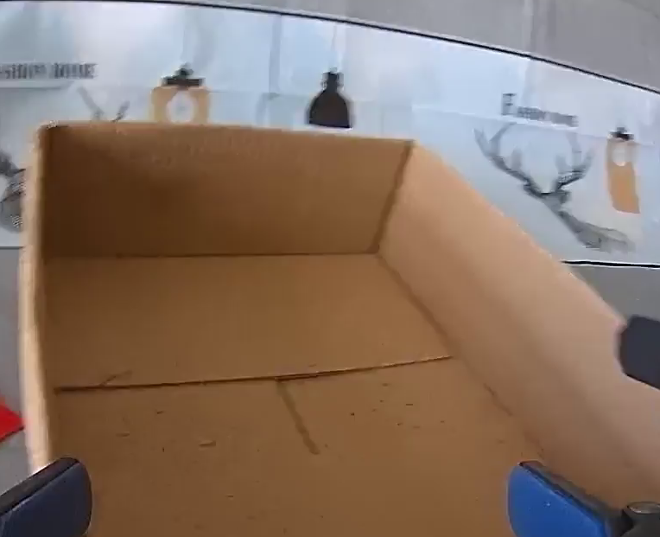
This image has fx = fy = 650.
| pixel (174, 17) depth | 63.0 centimetres |
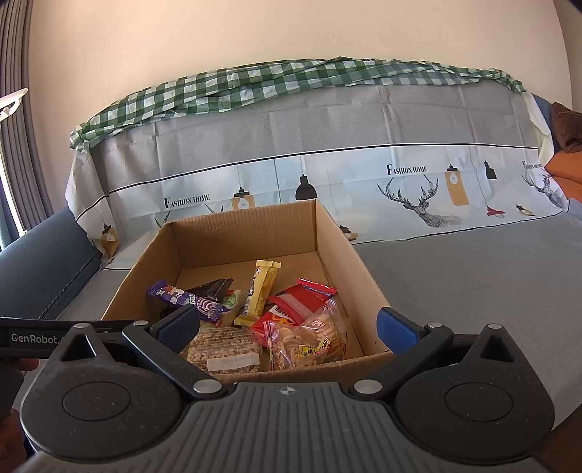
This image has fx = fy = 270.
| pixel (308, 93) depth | 65.0 centimetres |
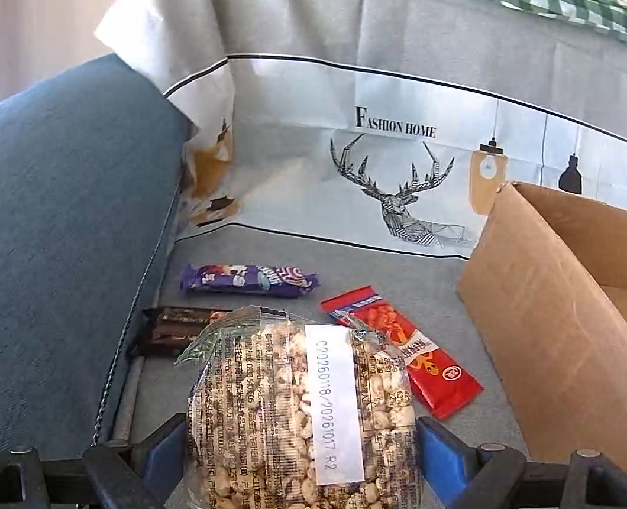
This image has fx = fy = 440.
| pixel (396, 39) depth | 55.2 centimetres |
